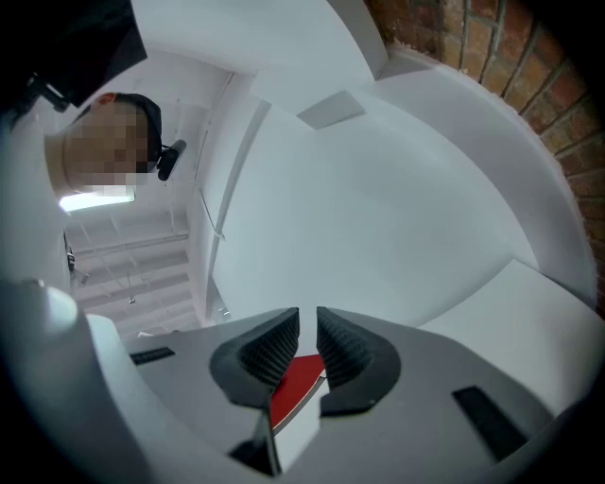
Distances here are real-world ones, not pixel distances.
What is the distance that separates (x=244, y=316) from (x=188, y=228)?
218.7 centimetres

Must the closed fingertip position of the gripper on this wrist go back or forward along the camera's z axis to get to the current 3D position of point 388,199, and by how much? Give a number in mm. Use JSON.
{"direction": "forward", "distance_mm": 345}

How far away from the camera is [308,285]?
0.766m

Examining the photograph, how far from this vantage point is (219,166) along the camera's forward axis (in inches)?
44.57

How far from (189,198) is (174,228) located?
690mm

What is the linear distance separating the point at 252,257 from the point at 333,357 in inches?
43.18

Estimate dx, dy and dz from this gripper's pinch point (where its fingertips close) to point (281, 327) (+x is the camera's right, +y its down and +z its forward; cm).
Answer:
(-0.7, 0.2, -2.5)

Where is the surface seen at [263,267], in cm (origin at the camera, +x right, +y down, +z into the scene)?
(-29.8, 20.0, 101.9)

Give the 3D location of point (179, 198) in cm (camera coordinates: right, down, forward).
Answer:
(-212.6, -71.8, 192.4)

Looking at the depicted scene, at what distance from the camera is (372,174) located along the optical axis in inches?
18.47

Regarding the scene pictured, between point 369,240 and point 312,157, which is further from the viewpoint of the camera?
point 312,157

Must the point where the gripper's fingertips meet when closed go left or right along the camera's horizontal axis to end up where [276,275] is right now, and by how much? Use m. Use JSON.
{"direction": "left", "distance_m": 0.175}

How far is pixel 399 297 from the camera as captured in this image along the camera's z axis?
0.475 m

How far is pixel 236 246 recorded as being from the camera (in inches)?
48.81

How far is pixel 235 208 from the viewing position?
1140mm

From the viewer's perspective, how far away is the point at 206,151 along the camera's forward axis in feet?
4.346

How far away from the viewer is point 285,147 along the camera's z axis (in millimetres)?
707

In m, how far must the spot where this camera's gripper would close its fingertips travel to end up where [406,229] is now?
0.496

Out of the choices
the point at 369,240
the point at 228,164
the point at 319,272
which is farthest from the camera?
the point at 228,164

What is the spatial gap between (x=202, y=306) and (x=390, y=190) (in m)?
4.451

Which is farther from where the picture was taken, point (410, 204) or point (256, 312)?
point (256, 312)

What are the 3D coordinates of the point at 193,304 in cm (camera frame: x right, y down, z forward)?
(-430.1, 253.4, 445.4)

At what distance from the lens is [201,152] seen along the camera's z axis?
140.8 centimetres

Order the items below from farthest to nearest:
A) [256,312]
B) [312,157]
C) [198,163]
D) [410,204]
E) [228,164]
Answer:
[198,163] > [256,312] > [228,164] > [312,157] > [410,204]

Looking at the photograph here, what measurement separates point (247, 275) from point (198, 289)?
2.882m

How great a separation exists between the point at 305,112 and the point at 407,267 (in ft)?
2.292

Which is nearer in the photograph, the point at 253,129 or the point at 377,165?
the point at 377,165
